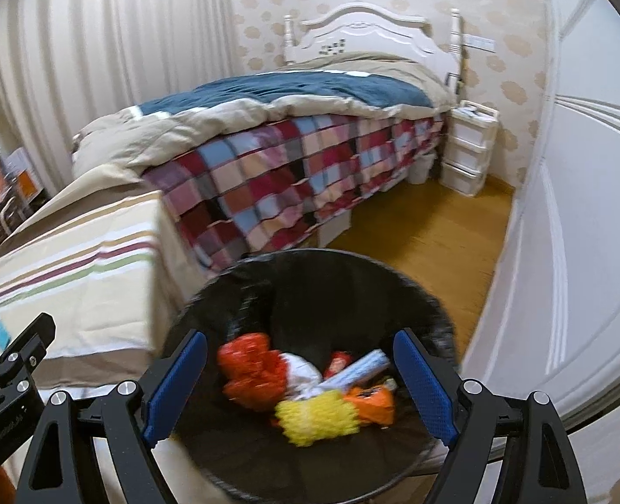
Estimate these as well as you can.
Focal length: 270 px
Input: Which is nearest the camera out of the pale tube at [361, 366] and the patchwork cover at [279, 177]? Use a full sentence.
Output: Of the patchwork cover at [279, 177] and the pale tube at [361, 366], the one nearer the lens is the pale tube.
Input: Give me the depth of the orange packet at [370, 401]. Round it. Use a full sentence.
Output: Seen from the camera, the orange packet at [370, 401] lies at a depth of 10in.
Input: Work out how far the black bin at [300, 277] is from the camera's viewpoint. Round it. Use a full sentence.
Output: The camera is separated from the black bin at [300, 277] by 12in.
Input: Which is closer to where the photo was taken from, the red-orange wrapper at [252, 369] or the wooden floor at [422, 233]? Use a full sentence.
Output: Of the red-orange wrapper at [252, 369] and the wooden floor at [422, 233], the shallower in depth is the red-orange wrapper.
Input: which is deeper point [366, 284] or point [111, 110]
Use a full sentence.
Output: Looking at point [366, 284] and point [111, 110], the one further back is point [111, 110].
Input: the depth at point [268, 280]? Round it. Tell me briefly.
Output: From the lens, point [268, 280] is about 12in away.
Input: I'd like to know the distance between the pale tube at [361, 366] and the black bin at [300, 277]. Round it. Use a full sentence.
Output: A string stretched from the pale tube at [361, 366] to the black bin at [300, 277] would measure 5in.
